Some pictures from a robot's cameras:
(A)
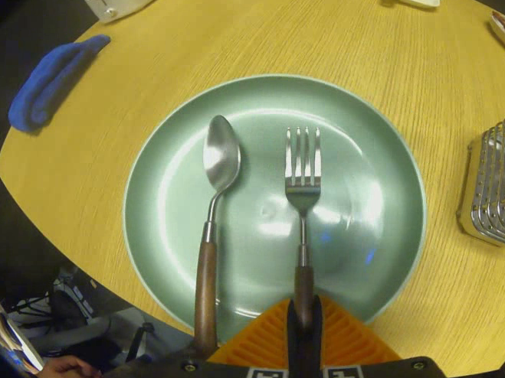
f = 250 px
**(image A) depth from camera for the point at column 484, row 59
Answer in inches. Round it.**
roughly 6 inches

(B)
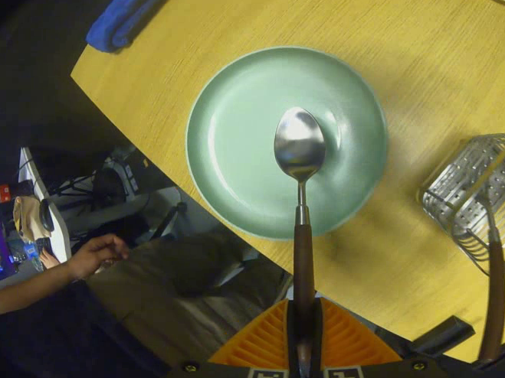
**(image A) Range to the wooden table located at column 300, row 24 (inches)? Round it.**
roughly 8 inches

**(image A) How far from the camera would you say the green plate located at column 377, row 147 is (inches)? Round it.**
roughly 6 inches

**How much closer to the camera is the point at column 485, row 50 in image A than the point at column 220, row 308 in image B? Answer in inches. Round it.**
8 inches

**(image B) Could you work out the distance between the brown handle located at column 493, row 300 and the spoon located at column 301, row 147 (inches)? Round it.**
roughly 7 inches

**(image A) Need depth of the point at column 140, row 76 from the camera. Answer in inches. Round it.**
roughly 9 inches

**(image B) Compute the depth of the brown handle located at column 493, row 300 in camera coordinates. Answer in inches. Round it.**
roughly 3 inches

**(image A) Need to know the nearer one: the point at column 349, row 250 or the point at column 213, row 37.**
the point at column 349, row 250

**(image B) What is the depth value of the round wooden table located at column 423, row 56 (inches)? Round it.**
roughly 6 inches

